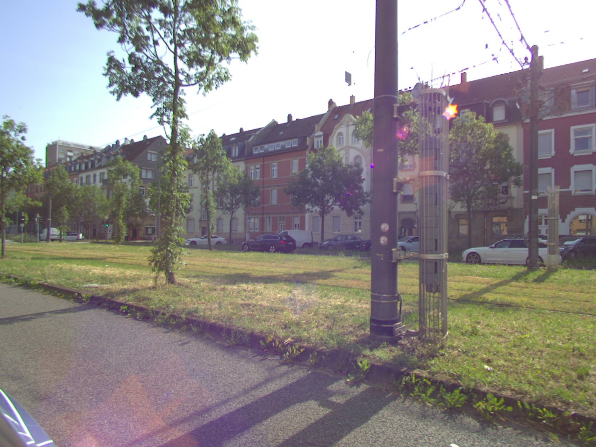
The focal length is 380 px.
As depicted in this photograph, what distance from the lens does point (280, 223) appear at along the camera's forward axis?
50.3 m

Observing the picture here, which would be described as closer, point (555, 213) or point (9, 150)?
point (9, 150)

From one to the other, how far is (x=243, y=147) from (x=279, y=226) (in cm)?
1395

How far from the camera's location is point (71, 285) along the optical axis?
940 centimetres

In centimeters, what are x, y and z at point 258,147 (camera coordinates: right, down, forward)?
(-529, -1008, 5266)

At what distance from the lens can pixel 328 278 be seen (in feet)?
39.0

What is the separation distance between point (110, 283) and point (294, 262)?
9.51 meters

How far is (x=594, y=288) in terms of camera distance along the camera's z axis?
9.28m

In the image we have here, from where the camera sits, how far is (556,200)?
30.0m

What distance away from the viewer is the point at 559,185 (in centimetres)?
2999

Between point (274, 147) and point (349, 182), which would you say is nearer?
point (349, 182)

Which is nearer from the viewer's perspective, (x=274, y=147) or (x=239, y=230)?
(x=274, y=147)

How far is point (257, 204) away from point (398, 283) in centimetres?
3416

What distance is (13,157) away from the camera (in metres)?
17.1

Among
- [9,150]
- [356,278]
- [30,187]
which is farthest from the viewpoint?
[30,187]

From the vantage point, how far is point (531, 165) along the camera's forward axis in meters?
13.7

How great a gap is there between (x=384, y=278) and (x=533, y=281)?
4.40 m

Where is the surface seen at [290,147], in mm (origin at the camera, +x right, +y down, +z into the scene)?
(-909, -9571, 49191)

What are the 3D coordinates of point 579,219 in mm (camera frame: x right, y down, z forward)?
(25446, -350, 33277)

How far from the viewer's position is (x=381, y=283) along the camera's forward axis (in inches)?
400

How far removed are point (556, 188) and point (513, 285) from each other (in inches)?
1020

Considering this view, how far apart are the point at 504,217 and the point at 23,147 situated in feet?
112

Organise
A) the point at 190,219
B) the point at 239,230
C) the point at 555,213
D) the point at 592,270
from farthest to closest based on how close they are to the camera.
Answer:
the point at 190,219 → the point at 239,230 → the point at 555,213 → the point at 592,270
